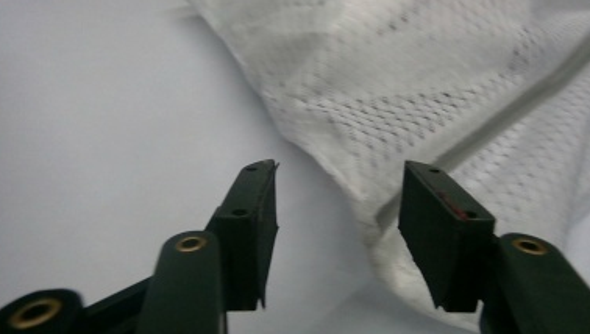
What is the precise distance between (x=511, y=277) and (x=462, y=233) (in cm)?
1.2

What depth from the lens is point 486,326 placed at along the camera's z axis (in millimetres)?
67

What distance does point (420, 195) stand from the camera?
0.284ft

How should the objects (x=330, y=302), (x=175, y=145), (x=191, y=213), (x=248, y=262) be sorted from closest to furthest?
(x=248, y=262)
(x=330, y=302)
(x=191, y=213)
(x=175, y=145)

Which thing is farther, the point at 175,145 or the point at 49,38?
the point at 49,38

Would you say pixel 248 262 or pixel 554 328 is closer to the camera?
pixel 554 328

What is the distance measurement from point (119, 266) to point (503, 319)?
5.86 inches

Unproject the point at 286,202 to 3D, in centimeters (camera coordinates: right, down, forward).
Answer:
(-0.4, 1.8, 17.3)

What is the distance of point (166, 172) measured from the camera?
0.188 m

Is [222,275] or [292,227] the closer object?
[222,275]

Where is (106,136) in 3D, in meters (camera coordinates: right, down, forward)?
(-0.114, -0.018, 0.209)

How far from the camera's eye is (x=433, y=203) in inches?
3.17

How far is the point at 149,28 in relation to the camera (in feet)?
0.984

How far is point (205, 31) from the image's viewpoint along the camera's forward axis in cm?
29.5

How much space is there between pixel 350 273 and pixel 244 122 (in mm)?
115

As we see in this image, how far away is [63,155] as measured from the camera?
199 mm

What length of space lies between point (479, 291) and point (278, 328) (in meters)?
0.085

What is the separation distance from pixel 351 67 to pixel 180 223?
0.115m

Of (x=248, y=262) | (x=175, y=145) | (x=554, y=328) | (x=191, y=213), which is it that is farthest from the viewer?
(x=175, y=145)

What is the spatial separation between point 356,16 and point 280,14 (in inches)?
1.75

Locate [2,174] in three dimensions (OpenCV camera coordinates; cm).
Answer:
(-15.9, 0.4, 18.9)

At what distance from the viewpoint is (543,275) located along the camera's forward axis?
5.8 cm

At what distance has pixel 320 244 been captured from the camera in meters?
0.156
